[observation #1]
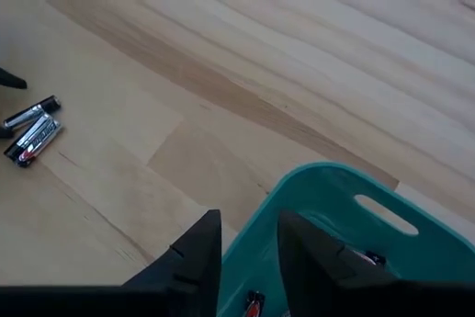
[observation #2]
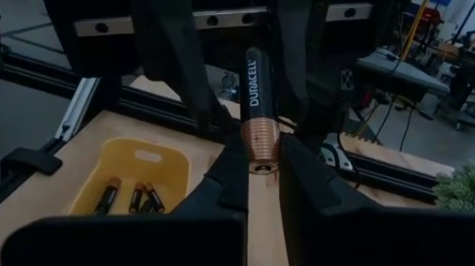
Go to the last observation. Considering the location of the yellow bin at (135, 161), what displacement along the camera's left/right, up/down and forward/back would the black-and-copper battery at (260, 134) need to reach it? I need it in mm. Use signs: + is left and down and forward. (124, 64, 265)
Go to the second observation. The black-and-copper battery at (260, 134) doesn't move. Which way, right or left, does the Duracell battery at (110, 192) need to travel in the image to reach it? right
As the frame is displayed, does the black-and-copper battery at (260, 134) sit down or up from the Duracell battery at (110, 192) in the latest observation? up
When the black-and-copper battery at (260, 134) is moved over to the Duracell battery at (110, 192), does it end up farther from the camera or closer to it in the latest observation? farther
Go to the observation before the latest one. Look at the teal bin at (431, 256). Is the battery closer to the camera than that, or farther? farther
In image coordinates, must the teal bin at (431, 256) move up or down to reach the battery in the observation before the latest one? up
